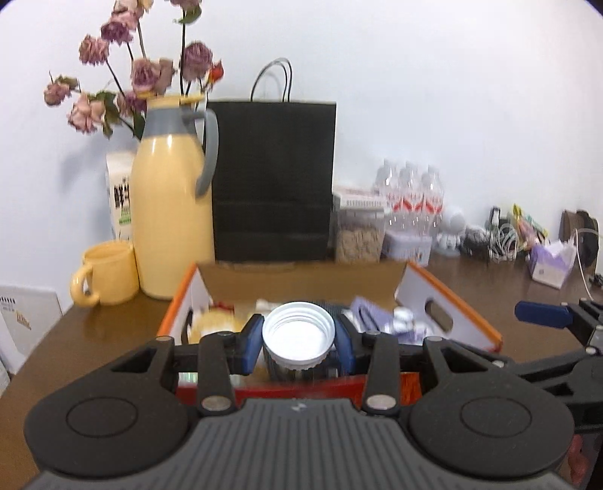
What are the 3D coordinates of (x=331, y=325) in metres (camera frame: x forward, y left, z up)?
(0.134, -0.015, -0.036)

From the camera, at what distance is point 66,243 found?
0.598m

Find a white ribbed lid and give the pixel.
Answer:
(298, 334)

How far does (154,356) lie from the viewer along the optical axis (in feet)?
0.272

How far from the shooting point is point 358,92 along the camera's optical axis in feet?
1.907

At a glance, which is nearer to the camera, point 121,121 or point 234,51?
point 121,121

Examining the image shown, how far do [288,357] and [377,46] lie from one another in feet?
2.371

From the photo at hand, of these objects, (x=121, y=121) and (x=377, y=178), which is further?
(x=377, y=178)

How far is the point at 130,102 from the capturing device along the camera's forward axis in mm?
353

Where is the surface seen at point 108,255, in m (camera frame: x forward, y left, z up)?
(0.409, 0.334, -0.007)

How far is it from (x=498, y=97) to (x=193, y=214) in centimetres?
90.5

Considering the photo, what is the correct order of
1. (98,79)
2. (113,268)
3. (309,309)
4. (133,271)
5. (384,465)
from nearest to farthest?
1. (384,465)
2. (309,309)
3. (113,268)
4. (133,271)
5. (98,79)

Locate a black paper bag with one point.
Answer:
[273,181]

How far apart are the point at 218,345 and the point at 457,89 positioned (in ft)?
2.750

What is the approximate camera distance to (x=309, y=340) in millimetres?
133

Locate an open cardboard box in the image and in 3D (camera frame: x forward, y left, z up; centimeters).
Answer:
(456, 305), at (30.3, -19.2, -6.5)

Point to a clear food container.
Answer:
[358,230]

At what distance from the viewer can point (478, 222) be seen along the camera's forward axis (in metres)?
0.742

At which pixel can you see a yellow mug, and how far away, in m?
[109, 273], 0.361 m

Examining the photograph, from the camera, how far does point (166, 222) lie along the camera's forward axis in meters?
0.375

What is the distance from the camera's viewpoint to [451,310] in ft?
1.021

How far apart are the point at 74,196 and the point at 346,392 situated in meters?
0.779
